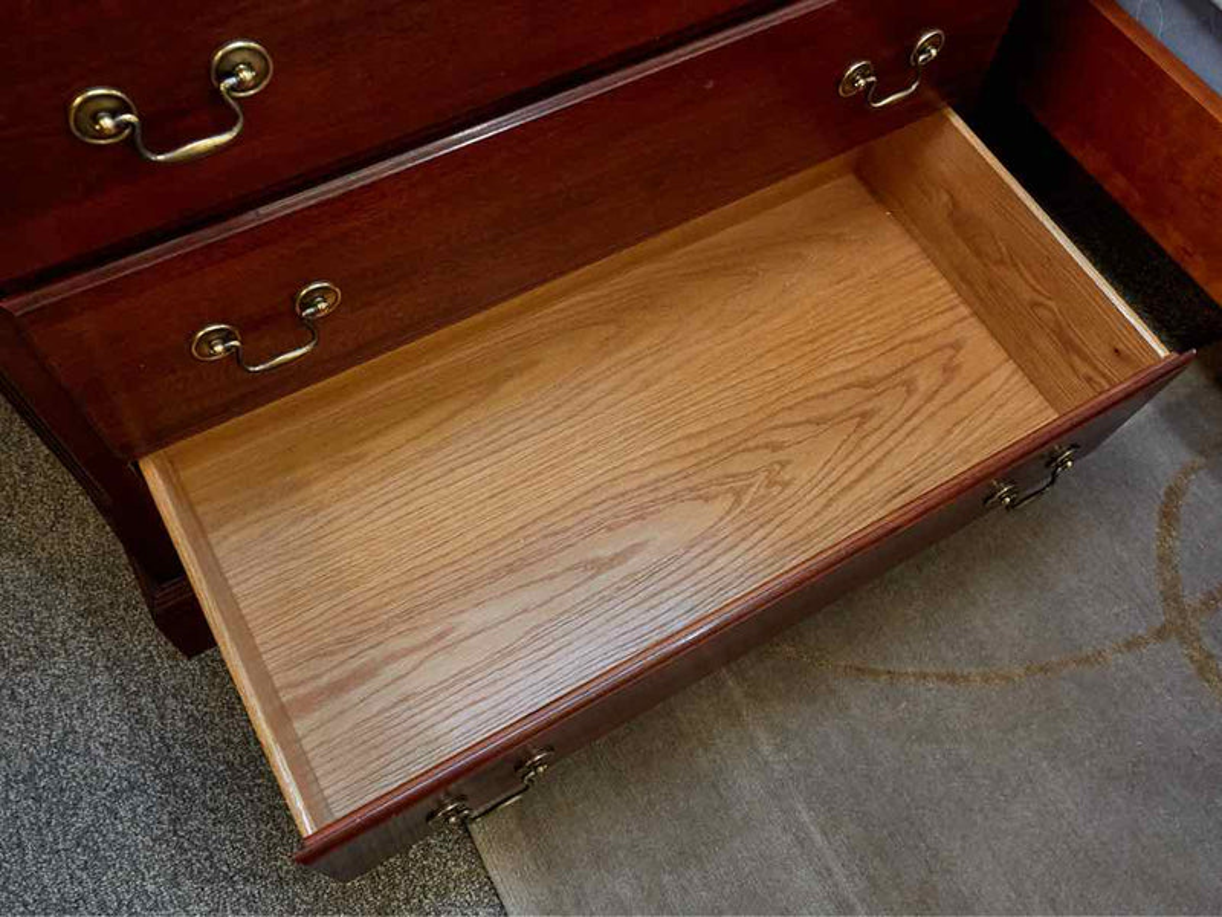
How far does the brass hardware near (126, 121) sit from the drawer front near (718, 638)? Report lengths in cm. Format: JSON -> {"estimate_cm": 54.7}
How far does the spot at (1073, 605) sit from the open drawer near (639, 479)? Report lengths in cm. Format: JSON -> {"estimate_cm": 41.4}
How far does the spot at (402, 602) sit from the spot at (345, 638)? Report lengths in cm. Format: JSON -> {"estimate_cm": 5.4}
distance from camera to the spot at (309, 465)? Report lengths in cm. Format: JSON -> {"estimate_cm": 147.5}
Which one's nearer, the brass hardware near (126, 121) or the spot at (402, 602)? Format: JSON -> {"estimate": "brass hardware near (126, 121)"}
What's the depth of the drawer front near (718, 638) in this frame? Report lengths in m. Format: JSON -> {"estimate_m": 1.293}
